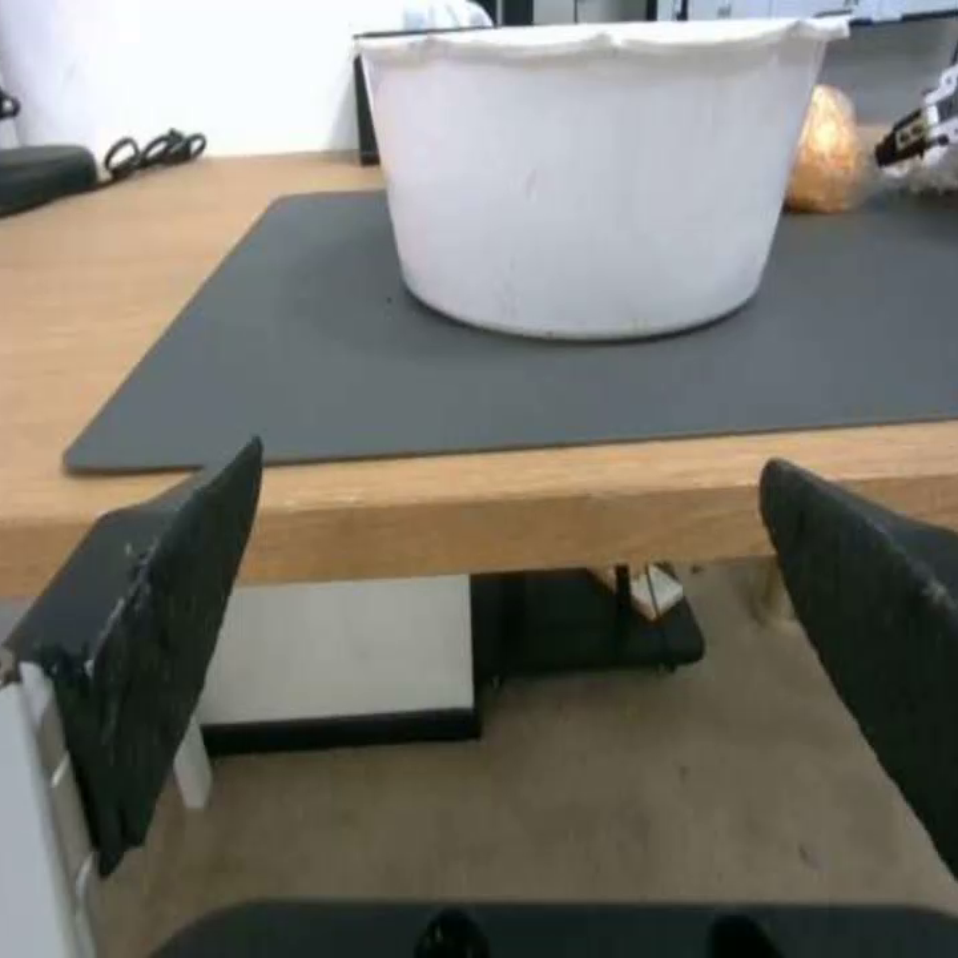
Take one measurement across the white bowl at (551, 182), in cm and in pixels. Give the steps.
Physical size ≈ 18.5 cm
Edges: (387, 188), (787, 175)
Size in pixels = √((787 − 387)² + (188 − 175)²) = 400 px
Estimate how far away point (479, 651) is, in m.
1.23
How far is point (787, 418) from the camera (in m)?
0.26
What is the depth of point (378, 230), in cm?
48.5
